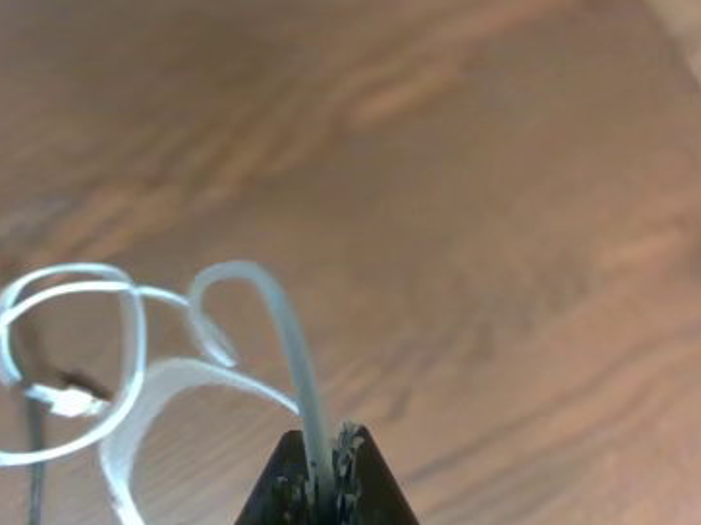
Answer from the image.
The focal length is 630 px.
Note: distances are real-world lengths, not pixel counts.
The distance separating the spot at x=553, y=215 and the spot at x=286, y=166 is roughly 8 inches.
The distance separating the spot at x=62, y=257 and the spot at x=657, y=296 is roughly 16 inches.
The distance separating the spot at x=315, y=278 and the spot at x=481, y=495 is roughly 7 inches.
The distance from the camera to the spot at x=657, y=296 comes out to 18 inches.
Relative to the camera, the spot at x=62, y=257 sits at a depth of 15 inches.
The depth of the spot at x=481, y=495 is 16 inches.
